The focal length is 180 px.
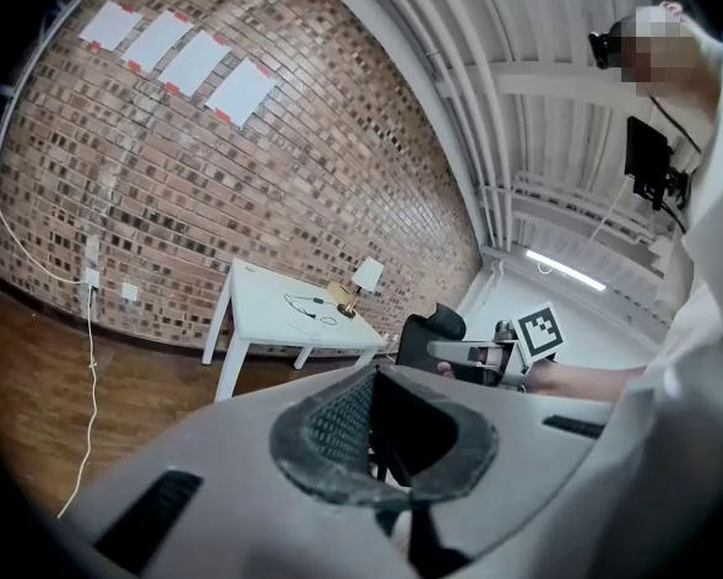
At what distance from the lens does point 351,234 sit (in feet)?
4.208

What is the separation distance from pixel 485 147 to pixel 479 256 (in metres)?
2.486

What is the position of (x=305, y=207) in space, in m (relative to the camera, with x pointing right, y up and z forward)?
(-0.330, 0.472, 1.004)

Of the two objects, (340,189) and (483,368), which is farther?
(340,189)

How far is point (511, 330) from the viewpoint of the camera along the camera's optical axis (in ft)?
0.708

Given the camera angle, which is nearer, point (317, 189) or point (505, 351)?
point (505, 351)

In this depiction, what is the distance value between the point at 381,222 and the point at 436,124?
3.329 feet

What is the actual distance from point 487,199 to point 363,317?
205.6 centimetres

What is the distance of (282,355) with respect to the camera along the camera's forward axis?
4.768 feet

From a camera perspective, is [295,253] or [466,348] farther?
[295,253]

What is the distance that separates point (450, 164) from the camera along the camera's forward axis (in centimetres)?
148.5

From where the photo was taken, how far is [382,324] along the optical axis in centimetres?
213.2

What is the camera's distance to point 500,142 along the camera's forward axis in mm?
1005

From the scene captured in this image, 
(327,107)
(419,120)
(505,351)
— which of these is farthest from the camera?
(419,120)

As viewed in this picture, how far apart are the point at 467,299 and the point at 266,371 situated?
3.717 metres

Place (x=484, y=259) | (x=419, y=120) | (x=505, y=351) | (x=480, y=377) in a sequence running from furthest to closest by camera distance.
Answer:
1. (x=484, y=259)
2. (x=419, y=120)
3. (x=480, y=377)
4. (x=505, y=351)

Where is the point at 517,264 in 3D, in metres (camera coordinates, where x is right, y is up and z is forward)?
(2.648, 0.396, 2.522)

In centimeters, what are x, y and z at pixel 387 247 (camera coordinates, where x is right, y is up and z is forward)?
(22.7, 36.8, 156.3)

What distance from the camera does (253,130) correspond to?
636 mm

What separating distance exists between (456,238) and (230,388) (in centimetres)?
264.9

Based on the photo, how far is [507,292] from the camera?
2.961m

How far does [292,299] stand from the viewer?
35.14 inches

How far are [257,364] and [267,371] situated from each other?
3.44 inches
